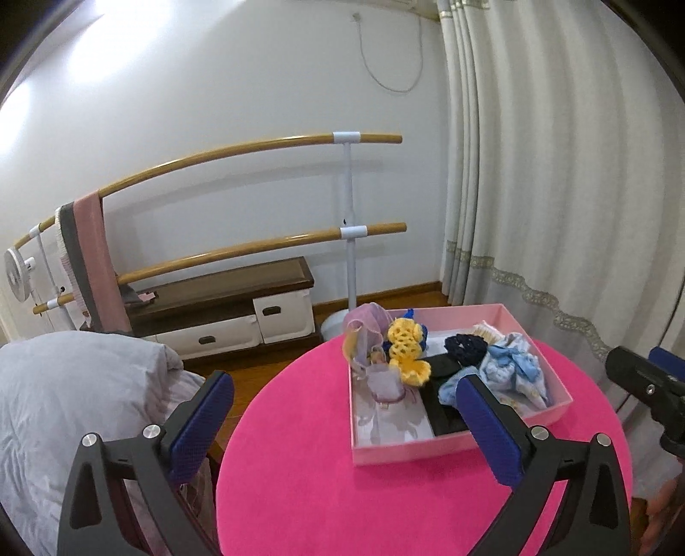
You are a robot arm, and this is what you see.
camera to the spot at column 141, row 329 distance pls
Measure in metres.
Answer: Approx. 1.13m.
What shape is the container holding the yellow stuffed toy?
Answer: Rectangular, with an open top
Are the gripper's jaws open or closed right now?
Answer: The gripper is open, with its two blue-padded jaws spread wide apart.
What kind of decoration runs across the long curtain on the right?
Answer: A patterned, lace-like decorative band runs across the lower part of the curtain.
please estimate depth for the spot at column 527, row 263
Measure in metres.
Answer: Approx. 1.08m.
